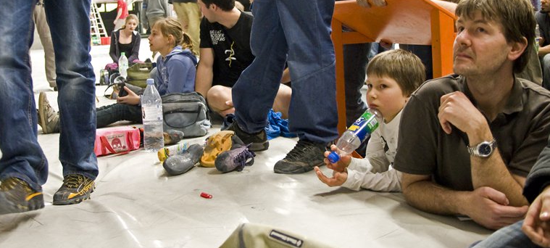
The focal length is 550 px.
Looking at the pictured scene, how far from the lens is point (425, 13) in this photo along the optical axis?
2.09 metres

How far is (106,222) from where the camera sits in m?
1.74

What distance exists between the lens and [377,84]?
2.13 m

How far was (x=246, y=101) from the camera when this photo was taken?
2657mm

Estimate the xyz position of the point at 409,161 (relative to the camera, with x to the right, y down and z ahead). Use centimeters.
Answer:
(41, 11, 172)

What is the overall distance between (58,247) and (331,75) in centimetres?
131

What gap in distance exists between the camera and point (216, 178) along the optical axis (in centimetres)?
229

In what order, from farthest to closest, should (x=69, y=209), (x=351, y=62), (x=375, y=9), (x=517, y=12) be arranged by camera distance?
1. (x=351, y=62)
2. (x=375, y=9)
3. (x=69, y=209)
4. (x=517, y=12)

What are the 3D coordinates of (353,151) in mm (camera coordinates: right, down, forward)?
(322, 112, 2300)

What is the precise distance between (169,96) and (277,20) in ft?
3.88

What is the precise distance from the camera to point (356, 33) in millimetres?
2790

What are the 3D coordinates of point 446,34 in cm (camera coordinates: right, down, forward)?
(62, -32, 202)

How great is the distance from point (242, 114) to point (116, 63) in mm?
4474

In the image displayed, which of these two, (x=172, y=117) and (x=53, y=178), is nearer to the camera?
(x=53, y=178)

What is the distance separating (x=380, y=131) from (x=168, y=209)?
866mm

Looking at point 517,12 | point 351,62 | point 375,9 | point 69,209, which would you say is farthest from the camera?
point 351,62

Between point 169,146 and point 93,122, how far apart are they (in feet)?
3.92

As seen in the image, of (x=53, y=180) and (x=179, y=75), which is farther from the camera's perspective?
(x=179, y=75)

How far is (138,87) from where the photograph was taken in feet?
14.4

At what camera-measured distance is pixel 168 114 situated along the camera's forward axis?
3.33 meters

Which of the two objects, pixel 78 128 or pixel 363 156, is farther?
pixel 363 156

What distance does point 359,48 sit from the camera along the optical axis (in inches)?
122

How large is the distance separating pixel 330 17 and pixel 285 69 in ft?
4.19
